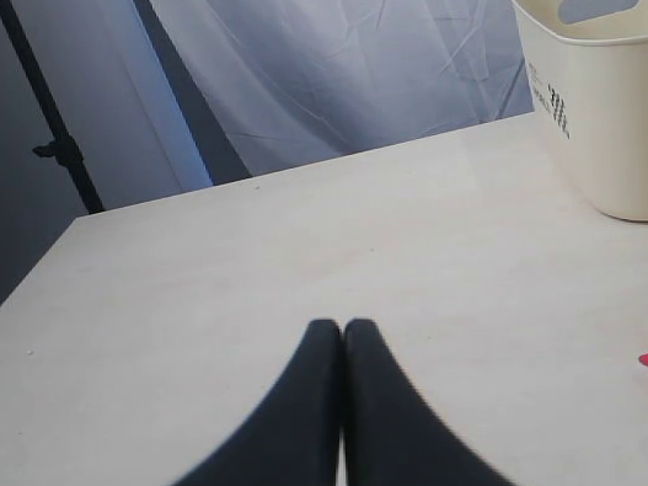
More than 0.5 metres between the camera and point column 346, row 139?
yep

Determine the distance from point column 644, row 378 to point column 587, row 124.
0.181 metres

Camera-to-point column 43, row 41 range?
0.997 metres

